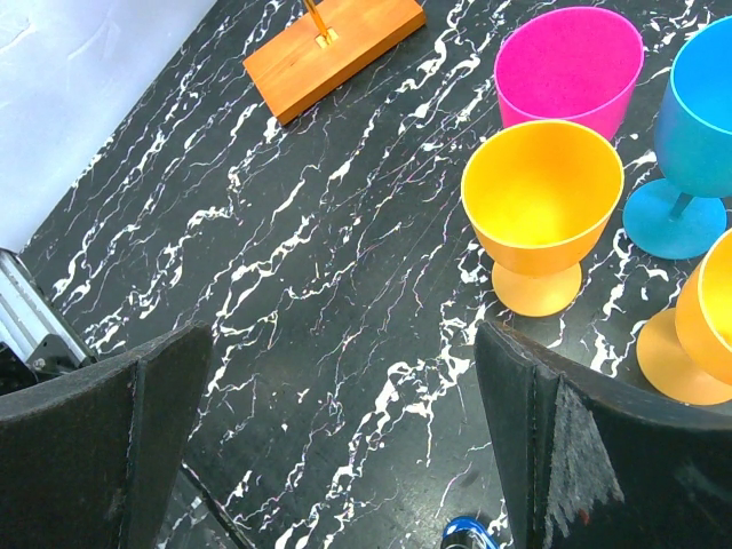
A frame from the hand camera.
the point at (53,342) depth estimate: 0.56 m
farther one between the point at (93,524) and the point at (461,125): the point at (461,125)
relative depth the point at (89,162) wrt the point at (90,451): 0.58 m
distance between the point at (53,342) and the point at (461,125): 0.56 m
